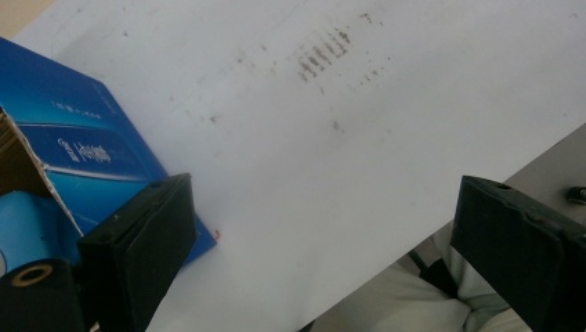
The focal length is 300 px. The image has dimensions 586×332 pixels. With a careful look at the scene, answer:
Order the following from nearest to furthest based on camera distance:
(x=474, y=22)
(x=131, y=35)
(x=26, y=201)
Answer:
(x=26, y=201) < (x=474, y=22) < (x=131, y=35)

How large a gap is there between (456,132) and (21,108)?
1.305 ft

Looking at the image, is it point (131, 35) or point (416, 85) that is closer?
point (416, 85)

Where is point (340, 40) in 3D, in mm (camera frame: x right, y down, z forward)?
(55, -145, 345)

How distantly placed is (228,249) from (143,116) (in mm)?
191

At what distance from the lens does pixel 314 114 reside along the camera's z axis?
13.66 inches

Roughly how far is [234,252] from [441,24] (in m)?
0.353

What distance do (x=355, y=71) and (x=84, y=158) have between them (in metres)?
0.281

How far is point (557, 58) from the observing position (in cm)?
32.8

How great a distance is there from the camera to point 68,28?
1.220ft

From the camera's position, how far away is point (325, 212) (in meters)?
0.344

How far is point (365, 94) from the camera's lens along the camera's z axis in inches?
13.49

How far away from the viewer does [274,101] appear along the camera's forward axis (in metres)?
0.351

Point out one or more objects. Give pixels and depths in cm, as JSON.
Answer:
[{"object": "box", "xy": [83, 148], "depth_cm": 24.7}]

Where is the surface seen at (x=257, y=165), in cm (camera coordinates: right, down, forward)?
(-4.2, -0.1, 35.1)

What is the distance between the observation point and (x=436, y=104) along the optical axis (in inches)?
13.26

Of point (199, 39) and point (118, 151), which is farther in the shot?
point (199, 39)

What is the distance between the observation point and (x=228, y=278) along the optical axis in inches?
13.84
